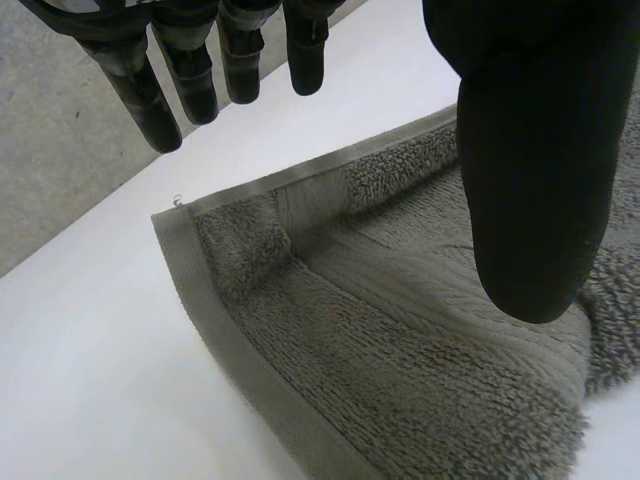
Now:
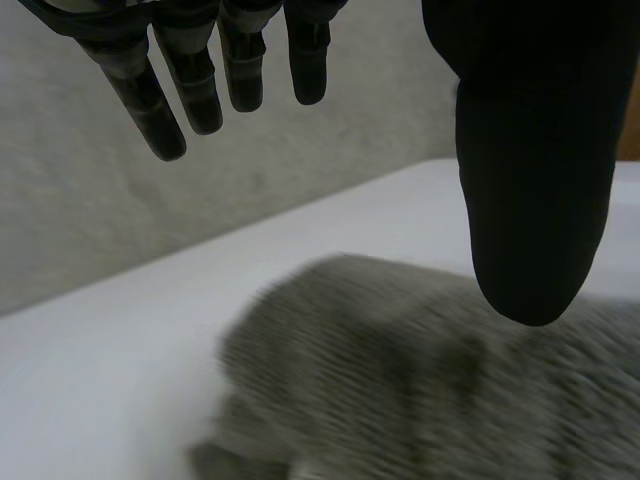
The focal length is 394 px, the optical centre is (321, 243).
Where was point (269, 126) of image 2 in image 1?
out of view
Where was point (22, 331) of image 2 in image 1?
[171, 171]
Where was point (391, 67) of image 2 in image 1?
out of view
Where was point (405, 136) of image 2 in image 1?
out of view
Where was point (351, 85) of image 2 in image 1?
out of view
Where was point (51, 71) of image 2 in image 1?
out of view
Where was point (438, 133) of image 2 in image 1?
out of view
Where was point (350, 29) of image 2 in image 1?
out of view
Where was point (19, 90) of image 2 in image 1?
out of view
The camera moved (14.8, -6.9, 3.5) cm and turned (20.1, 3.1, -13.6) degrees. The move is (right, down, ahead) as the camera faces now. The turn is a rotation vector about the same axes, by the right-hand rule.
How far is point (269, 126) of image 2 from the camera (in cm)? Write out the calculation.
Same point in image 1: out of view, so can't triangulate
Depth ≈ 68.3 cm
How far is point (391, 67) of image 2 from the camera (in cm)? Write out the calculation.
Same point in image 1: out of view, so can't triangulate
Depth ≈ 81.1 cm
